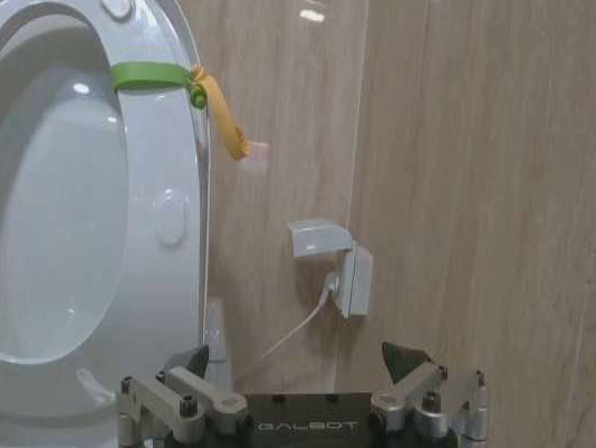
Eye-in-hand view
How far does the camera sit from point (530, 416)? 340 millimetres
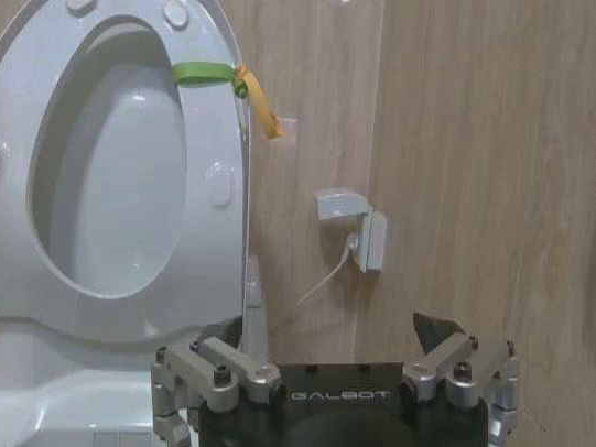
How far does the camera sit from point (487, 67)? 469 millimetres
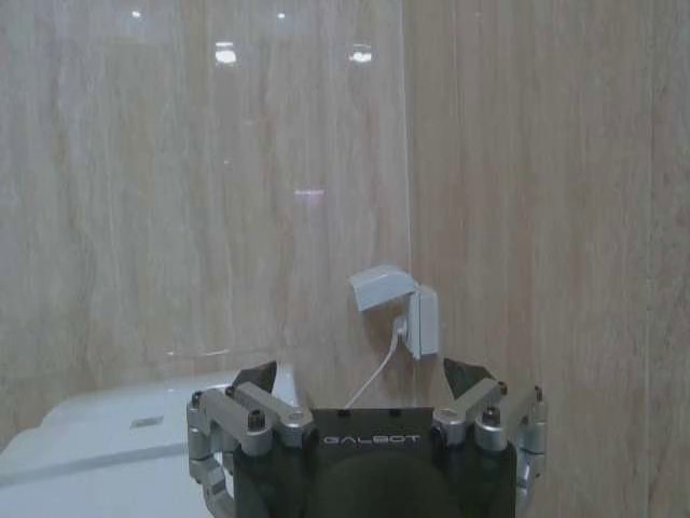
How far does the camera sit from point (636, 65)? 267 millimetres
